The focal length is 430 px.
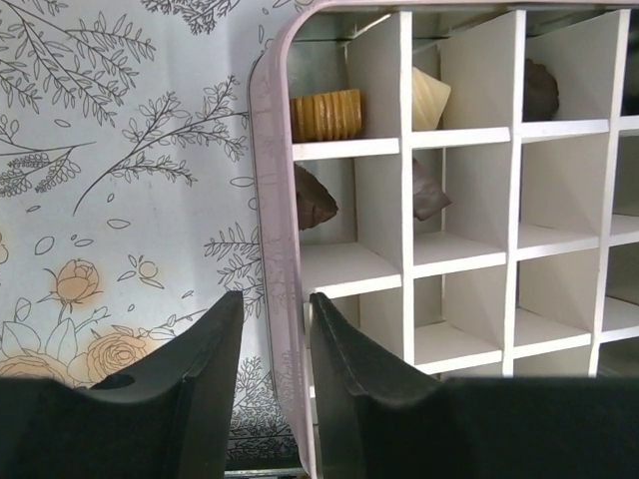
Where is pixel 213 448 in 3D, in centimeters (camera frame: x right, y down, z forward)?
(-2.0, 3.9, 7.8)

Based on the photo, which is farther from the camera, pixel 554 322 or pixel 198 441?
pixel 554 322

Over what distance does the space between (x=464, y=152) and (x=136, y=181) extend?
5.54 inches

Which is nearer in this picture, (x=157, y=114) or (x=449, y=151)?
(x=157, y=114)

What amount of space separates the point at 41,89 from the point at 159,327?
0.108 metres

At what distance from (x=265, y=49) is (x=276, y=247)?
0.085 metres

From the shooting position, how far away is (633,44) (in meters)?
0.194

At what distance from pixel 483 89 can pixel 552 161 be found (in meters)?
0.054

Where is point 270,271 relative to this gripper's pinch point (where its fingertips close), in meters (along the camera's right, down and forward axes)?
(-0.007, -0.006, 0.037)

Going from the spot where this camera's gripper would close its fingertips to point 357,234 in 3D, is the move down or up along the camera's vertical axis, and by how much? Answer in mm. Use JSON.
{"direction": "up", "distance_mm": 23}

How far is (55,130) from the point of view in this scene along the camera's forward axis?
0.160 meters

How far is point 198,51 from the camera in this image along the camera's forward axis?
0.171 metres

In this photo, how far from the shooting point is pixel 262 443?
21.4 cm

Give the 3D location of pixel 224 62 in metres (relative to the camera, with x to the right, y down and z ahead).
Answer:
(-0.040, -0.074, 0.175)

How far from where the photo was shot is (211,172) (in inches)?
7.16

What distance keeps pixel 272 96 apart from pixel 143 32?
72 mm

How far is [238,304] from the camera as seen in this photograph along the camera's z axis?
12.5cm

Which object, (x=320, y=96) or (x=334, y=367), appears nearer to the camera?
(x=334, y=367)

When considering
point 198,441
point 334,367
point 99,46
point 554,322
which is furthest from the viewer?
point 554,322

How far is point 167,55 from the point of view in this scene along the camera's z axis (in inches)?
6.62

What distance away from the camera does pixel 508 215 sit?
0.570 feet

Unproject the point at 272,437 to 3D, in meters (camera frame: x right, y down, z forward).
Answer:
(-0.025, 0.101, 0.215)

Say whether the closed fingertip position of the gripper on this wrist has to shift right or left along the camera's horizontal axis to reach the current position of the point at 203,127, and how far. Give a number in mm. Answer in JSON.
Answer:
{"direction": "left", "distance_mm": 34}

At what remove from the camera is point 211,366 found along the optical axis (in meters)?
0.081

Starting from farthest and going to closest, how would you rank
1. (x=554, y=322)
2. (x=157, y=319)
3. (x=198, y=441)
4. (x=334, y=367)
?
(x=554, y=322), (x=157, y=319), (x=334, y=367), (x=198, y=441)

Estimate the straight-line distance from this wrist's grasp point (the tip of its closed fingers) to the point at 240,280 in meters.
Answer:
0.052

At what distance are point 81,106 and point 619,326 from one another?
0.251 m
